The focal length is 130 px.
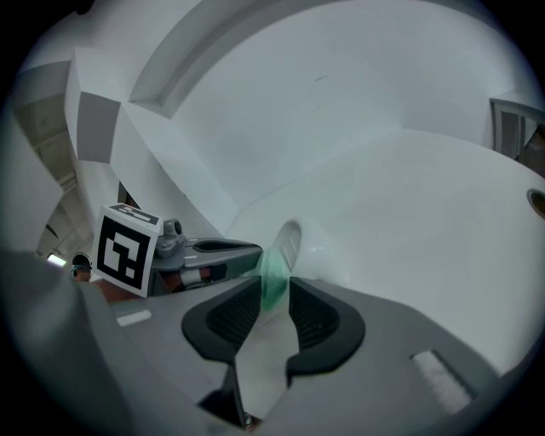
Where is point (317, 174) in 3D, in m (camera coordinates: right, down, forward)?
(0.156, -0.140, 0.426)

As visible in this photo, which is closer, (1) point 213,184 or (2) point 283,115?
(2) point 283,115

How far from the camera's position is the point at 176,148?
1.380 feet

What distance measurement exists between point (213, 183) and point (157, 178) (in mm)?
229

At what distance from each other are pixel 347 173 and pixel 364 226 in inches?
7.92

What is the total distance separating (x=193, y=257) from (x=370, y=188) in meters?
0.31

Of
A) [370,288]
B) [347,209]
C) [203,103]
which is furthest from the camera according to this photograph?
[203,103]

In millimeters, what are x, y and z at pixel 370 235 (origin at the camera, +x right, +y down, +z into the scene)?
(136, 30, 154)

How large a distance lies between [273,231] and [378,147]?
1.344 ft

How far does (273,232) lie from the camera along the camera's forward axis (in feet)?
1.01

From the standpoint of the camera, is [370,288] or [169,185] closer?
[370,288]

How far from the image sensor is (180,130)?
449 millimetres

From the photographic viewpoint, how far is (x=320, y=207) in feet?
0.90

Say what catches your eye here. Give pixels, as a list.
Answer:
- white dish (323,246)

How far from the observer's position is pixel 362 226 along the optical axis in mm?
172

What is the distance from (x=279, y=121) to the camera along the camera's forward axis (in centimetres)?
40.1

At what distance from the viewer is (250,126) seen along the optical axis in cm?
42.4

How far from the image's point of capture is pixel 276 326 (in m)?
0.14
